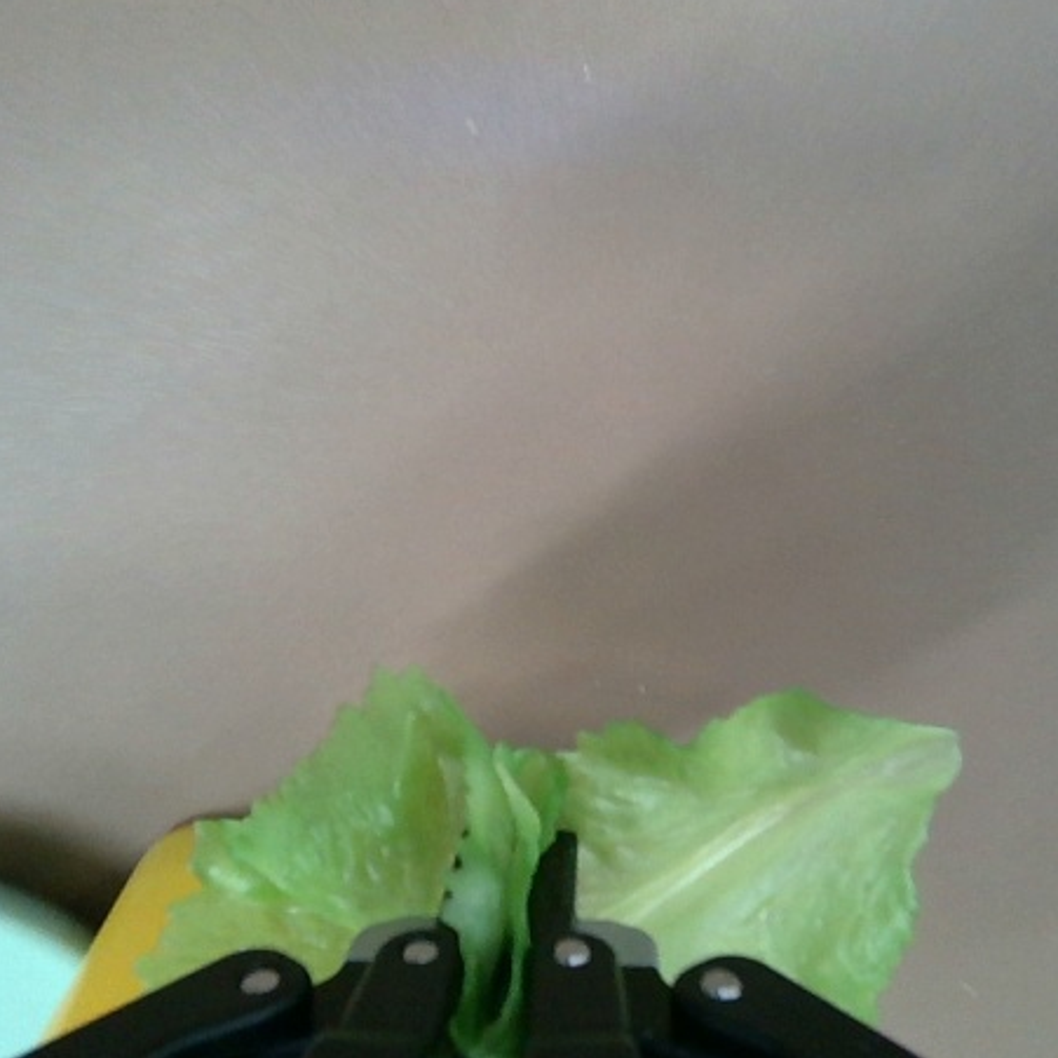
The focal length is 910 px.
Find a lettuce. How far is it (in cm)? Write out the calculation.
Pixel: (768, 838)
Edges: (194, 862), (913, 901)
Size in the image = √((913 - 194)² + (901 - 862)²) = 720 px
Real size ≈ 12.8 cm
Depth = focal length · real size / size in the image = 910 · 12.8 / 720 = 16.2 cm
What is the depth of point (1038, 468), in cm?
24.2
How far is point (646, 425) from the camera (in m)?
0.229
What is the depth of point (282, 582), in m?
0.236
